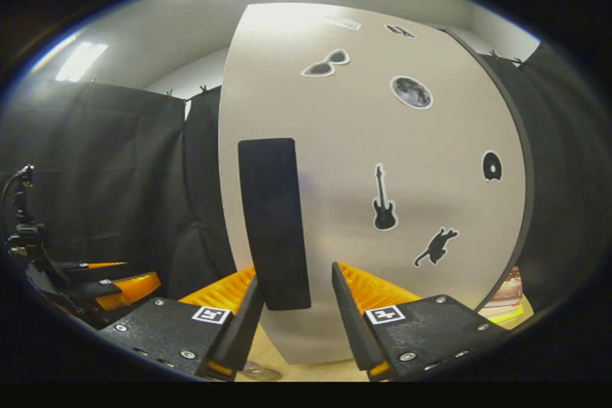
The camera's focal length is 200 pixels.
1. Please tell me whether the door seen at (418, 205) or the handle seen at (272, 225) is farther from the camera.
door
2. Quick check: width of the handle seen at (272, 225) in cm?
3.5
